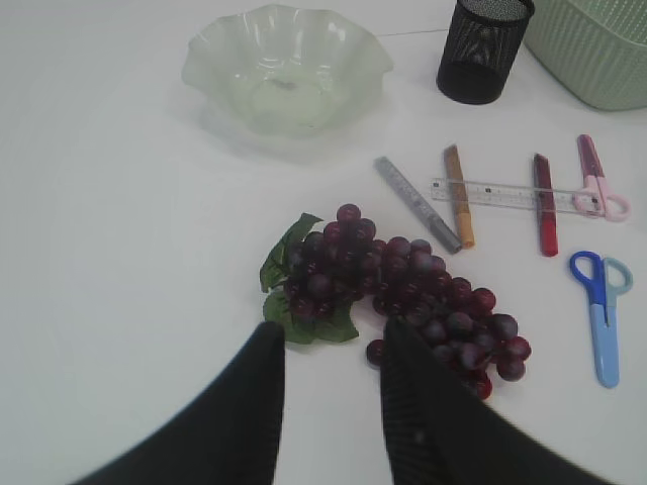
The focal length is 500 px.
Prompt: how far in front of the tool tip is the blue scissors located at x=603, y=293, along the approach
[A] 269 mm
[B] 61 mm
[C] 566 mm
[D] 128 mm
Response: A

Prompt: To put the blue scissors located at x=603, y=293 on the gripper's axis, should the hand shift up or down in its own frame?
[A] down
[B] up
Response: A

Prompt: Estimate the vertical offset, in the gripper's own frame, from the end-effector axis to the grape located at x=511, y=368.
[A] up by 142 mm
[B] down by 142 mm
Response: B

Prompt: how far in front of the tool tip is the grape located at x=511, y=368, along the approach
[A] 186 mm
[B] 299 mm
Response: A

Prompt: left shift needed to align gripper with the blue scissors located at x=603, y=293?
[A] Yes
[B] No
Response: B

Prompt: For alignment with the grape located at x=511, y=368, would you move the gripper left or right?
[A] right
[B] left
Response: A

